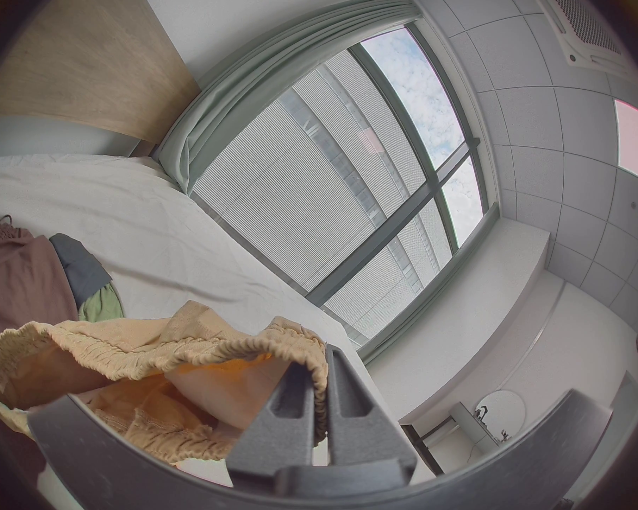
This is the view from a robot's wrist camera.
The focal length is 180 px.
Need to know the nearer one: the point at (x=353, y=120) or the point at (x=262, y=282).
=> Looks like the point at (x=262, y=282).
Depth reading at the point at (x=272, y=306)? Report lengths in centimetres.
=> The point at (x=272, y=306) sits about 85.1 centimetres away.
Say the depth of the point at (x=368, y=364). Report lengths in centimetres.
=> It's about 190.2 centimetres away.
What's the distance to the point at (x=303, y=93) from the camera position? Report lengths in centimetres.
=> The depth is 95.2 centimetres.
Is the distance from the camera to the point at (x=404, y=195) greater than the distance to the point at (x=245, y=123)? True or false?
=> true
